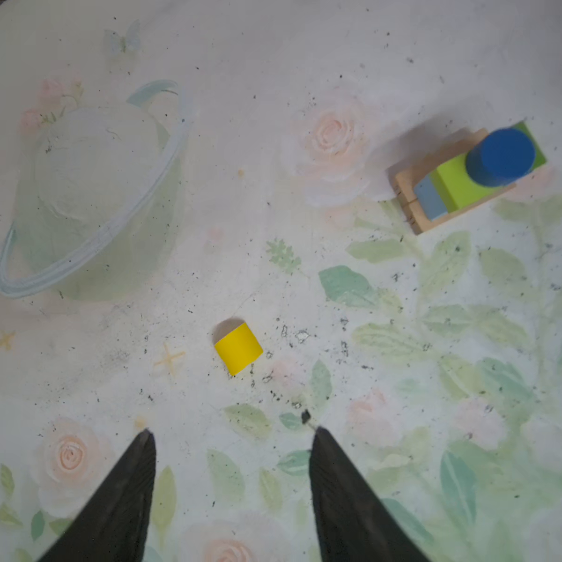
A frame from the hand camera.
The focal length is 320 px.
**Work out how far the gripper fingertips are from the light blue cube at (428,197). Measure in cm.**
22.7 centimetres

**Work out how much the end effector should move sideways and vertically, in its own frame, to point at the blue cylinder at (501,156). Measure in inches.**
right 6.4 inches and up 2.4 inches

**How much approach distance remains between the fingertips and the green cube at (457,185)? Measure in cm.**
14.5 centimetres

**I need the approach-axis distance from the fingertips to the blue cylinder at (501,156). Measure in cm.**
13.4 centimetres

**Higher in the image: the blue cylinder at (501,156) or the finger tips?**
the blue cylinder at (501,156)

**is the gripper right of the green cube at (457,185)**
no

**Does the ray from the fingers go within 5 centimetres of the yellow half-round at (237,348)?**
no

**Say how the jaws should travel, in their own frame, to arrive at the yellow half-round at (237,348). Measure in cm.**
right 0.6 centimetres, down 9.0 centimetres and forward 15.4 centimetres

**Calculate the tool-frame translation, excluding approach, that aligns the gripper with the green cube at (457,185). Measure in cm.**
right 15.0 centimetres and up 4.2 centimetres

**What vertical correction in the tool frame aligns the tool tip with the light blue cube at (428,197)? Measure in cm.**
up 2.8 centimetres

